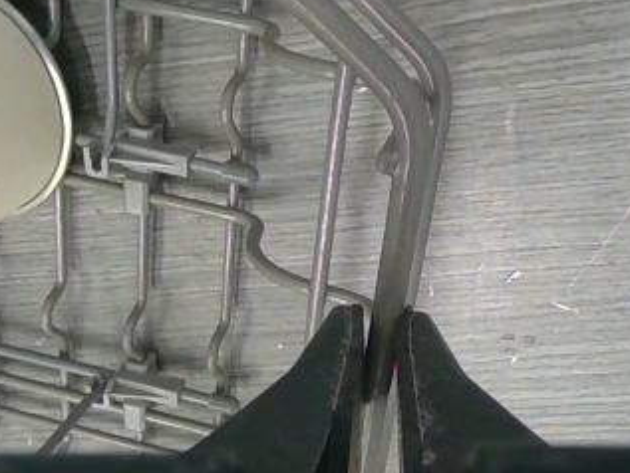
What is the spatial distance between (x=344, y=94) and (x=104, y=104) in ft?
0.251

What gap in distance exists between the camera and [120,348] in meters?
0.280

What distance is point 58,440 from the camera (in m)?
0.289

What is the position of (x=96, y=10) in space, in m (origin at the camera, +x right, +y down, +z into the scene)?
(-0.062, -0.065, 0.231)

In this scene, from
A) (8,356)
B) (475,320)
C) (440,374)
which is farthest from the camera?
(8,356)

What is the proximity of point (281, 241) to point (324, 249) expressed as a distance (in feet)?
0.056

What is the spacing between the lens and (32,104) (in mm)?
215

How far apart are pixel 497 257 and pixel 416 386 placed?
0.137m

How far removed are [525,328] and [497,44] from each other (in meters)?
0.087

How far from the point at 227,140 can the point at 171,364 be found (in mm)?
87

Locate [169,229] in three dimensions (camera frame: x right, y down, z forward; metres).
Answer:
(-0.046, -0.002, 0.256)

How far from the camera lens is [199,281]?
0.261 meters

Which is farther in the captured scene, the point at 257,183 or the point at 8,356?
the point at 8,356

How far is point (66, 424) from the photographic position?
0.941ft

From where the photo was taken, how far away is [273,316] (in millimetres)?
259

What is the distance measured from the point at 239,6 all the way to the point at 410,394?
0.150 metres

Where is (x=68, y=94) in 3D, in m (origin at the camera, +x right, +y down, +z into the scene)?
(-0.074, -0.043, 0.243)

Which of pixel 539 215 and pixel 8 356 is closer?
pixel 539 215

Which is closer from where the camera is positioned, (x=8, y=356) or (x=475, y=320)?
(x=475, y=320)

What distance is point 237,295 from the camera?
25.9 centimetres

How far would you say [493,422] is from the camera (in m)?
0.088

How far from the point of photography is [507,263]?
0.754ft

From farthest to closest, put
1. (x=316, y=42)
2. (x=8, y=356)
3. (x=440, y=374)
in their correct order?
(x=8, y=356)
(x=316, y=42)
(x=440, y=374)
